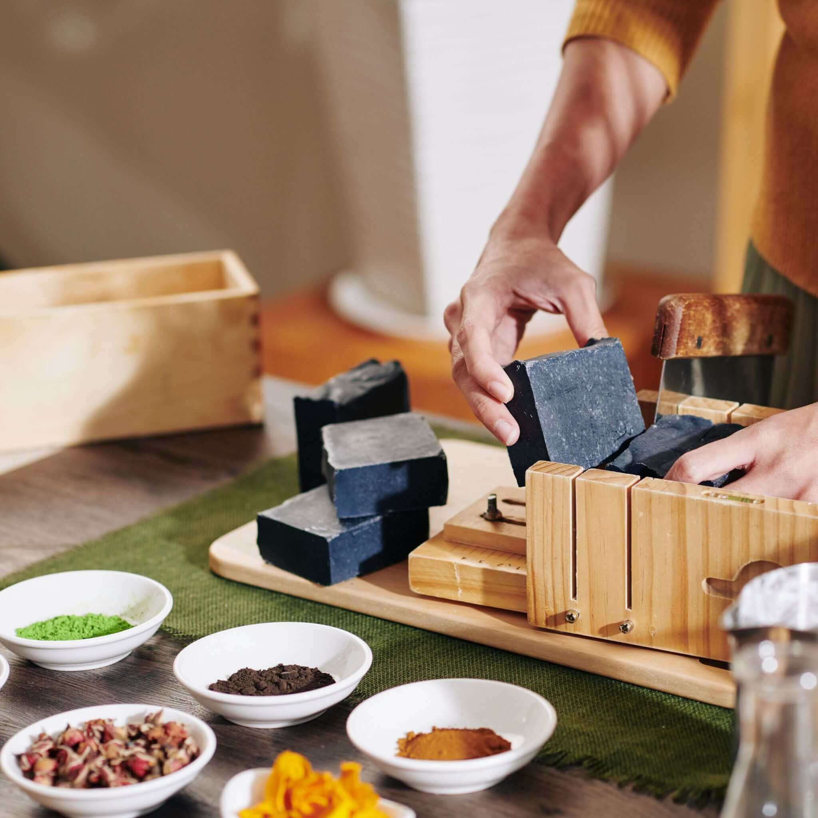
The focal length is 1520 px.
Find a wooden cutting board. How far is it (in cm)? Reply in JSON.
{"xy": [464, 616], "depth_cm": 82.0}
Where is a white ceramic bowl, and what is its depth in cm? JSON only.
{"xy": [451, 711], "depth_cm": 71.9}
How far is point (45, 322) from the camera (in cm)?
108.8
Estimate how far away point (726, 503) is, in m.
0.736
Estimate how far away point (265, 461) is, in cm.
109.8
